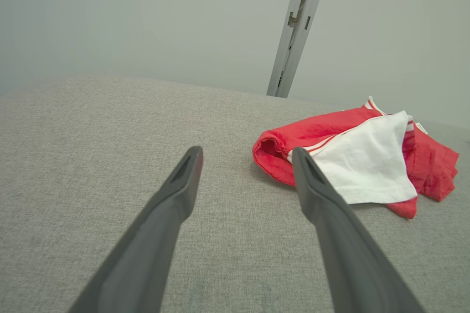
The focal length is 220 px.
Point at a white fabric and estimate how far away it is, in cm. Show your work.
Location: (359, 159)
Endpoints: (355, 127), (372, 202)
Apparent size = √((372 − 355)² + (202 − 127)²) = 77 px
Physical size ≈ 8.1 cm
Distance = focal length × physical size ÷ apparent size = 220 × 8.1 ÷ 77 = 23.1 cm
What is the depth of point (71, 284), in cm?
14.3
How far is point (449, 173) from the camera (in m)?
0.293
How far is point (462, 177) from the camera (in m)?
0.317
